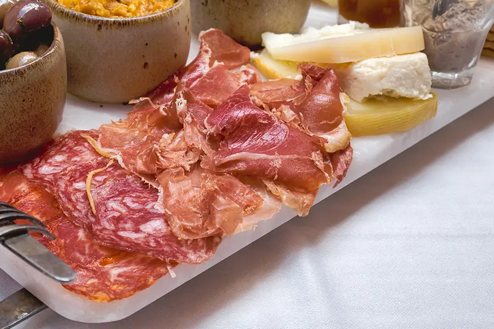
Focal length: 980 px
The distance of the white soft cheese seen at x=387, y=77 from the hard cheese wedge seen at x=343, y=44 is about 33 mm.
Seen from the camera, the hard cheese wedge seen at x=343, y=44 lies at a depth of 554 mm.
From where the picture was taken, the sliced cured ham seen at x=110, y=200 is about 478 mm away.
